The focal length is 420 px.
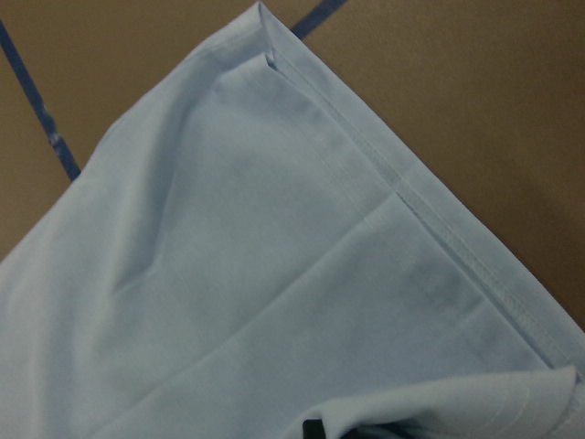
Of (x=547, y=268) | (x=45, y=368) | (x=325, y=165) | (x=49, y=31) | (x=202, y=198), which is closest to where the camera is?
(x=547, y=268)

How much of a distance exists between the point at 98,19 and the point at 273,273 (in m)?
0.212

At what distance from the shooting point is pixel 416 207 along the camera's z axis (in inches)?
8.03

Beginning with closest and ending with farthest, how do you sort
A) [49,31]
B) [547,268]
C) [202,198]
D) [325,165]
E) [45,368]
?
[547,268], [325,165], [202,198], [45,368], [49,31]

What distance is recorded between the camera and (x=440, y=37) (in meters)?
0.210

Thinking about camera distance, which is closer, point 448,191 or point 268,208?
point 448,191

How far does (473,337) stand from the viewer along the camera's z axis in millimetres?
189

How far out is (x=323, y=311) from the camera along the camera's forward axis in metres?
0.212

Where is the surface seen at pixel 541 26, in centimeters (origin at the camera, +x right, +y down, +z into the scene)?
(11.5, -8.9, 19.6)

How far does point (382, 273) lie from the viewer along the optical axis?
8.04 inches

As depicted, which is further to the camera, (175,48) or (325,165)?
(175,48)

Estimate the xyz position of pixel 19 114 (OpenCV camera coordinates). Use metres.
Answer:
(-0.193, -0.073, 0.297)

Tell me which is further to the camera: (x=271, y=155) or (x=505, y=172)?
(x=271, y=155)

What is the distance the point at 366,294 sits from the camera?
0.206 m

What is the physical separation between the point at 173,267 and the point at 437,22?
192mm

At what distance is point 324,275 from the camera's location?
0.701 ft

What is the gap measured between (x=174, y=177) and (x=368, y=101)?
0.119 metres

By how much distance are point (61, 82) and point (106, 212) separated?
0.335ft

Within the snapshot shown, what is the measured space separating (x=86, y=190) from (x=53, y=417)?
143 millimetres

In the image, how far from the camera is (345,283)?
0.210m

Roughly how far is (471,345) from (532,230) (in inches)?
2.29

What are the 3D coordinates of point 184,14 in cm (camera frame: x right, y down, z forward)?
(-6.7, -12.5, 26.0)

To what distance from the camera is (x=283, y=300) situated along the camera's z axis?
220mm
